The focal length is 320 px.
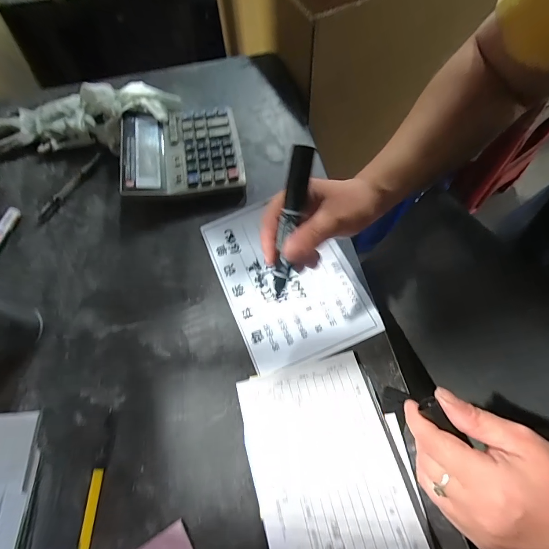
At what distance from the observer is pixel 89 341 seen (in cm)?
36.2

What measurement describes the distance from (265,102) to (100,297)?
0.39m

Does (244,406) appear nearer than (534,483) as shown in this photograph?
No

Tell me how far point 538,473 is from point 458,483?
4.4 cm

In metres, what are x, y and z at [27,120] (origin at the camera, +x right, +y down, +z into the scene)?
(-0.394, -0.246, 0.504)

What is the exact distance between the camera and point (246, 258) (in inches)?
15.59

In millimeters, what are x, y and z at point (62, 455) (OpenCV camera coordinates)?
(-208, 178, 310)

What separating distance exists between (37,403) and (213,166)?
1.141 ft

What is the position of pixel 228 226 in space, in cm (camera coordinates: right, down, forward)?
(-5.9, -6.2, 41.2)

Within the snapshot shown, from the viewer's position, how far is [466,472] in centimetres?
19.5

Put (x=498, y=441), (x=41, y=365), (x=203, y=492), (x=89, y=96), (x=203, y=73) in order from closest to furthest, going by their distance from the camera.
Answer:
(x=498, y=441) < (x=203, y=492) < (x=41, y=365) < (x=89, y=96) < (x=203, y=73)

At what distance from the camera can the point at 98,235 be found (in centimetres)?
42.0

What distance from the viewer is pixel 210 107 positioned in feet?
1.61

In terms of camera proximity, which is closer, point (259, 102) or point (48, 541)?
point (48, 541)

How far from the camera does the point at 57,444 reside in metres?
0.32

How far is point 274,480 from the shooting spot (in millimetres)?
292

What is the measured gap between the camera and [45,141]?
19.11 inches

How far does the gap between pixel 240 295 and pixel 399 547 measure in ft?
0.89

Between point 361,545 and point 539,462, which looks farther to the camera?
point 361,545

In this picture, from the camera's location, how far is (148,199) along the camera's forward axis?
1.366 feet

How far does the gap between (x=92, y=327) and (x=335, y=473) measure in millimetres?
305

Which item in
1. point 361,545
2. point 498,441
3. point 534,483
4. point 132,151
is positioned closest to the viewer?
point 534,483

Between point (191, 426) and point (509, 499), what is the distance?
0.26 metres
